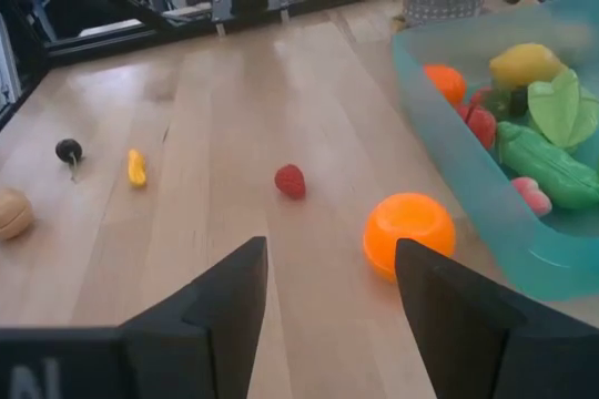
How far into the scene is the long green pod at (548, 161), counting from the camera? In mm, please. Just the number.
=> 241
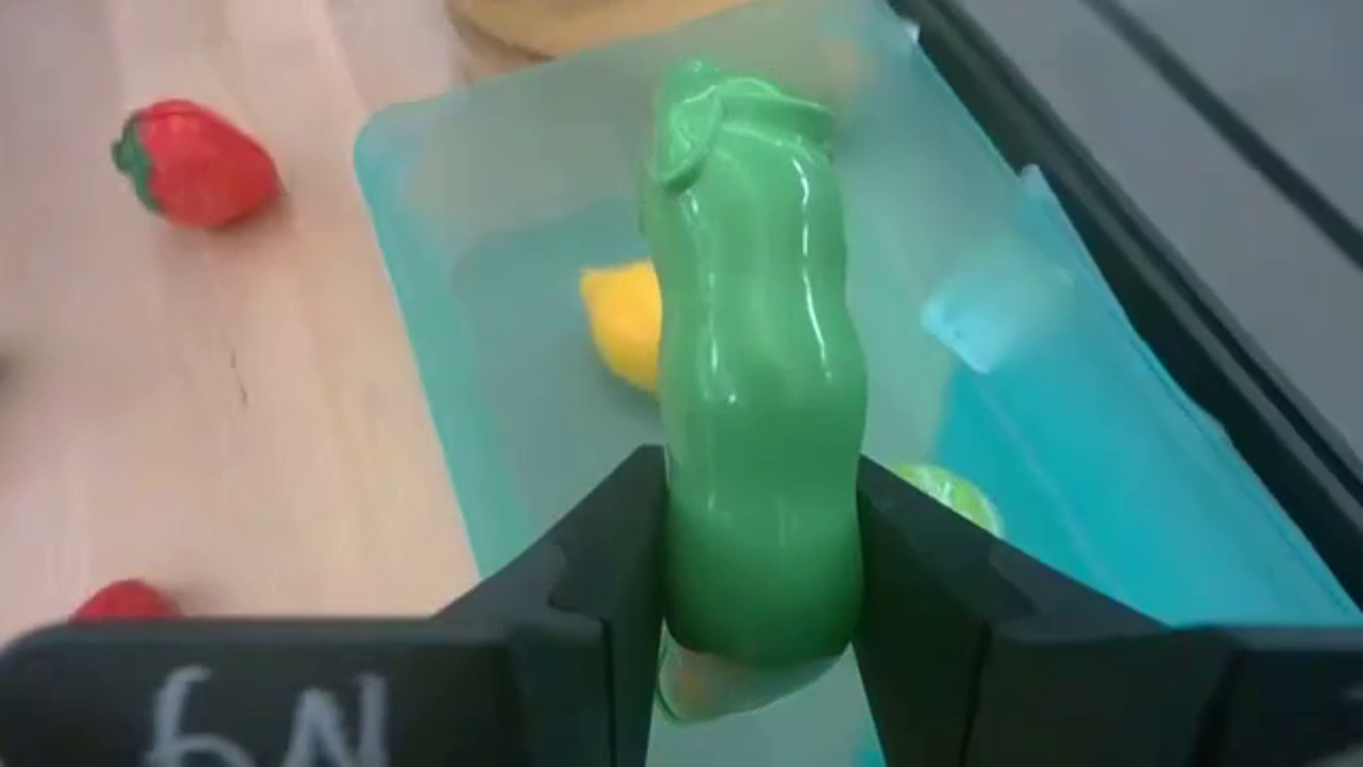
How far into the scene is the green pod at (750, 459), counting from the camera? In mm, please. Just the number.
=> 84
